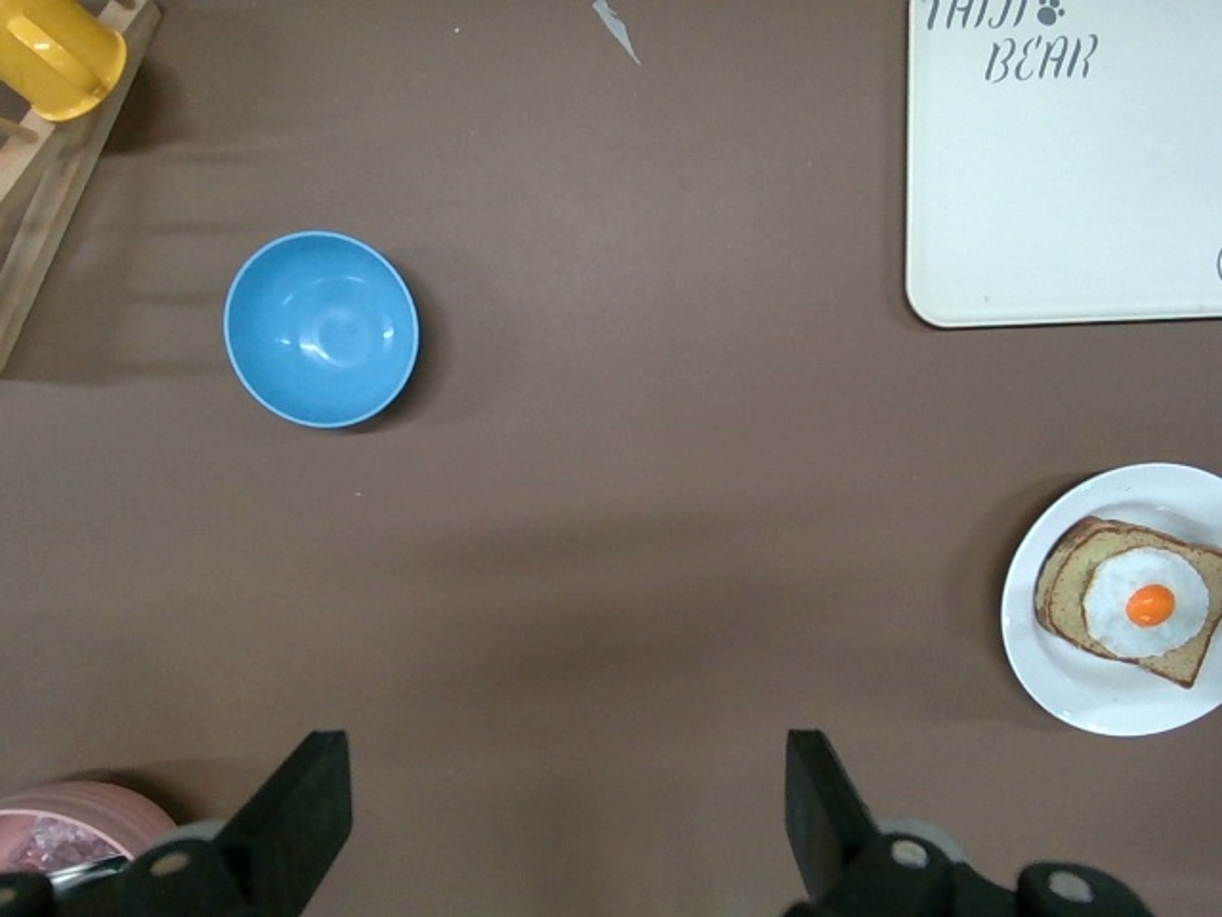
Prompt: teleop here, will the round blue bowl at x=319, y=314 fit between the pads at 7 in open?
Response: yes

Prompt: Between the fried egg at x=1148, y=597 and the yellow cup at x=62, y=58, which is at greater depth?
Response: the fried egg

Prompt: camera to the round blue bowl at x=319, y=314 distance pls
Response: 21.6 in

